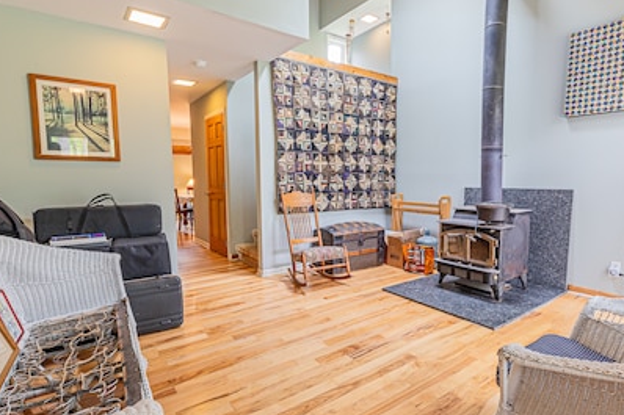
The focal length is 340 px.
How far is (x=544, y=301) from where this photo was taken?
9.30ft

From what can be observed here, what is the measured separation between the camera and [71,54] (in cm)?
302

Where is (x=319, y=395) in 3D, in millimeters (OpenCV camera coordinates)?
(61, 989, 1799)

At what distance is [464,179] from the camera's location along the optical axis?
386 cm

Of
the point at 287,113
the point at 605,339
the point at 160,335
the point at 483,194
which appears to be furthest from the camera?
the point at 287,113

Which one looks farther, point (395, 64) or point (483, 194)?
point (395, 64)

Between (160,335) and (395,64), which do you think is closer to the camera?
(160,335)

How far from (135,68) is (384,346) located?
10.3ft

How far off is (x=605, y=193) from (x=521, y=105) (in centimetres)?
118

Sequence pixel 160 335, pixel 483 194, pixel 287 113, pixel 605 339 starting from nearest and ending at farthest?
pixel 605 339, pixel 160 335, pixel 483 194, pixel 287 113

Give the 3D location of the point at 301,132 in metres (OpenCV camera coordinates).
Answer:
(-0.06, -0.87, 4.01)

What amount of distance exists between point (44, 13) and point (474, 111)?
13.2 ft

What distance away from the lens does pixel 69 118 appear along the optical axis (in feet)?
10.0

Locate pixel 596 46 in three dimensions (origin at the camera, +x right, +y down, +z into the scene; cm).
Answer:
(257, -145, 275)

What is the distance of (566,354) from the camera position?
1.24 metres

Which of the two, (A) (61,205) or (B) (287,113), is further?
(B) (287,113)

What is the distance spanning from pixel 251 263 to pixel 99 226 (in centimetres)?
181

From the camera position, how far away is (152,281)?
106 inches

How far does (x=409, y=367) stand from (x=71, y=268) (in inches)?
76.9

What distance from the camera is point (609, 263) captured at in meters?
2.80

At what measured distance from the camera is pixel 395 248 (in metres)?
4.20

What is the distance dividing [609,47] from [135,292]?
4310 mm

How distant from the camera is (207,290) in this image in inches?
140
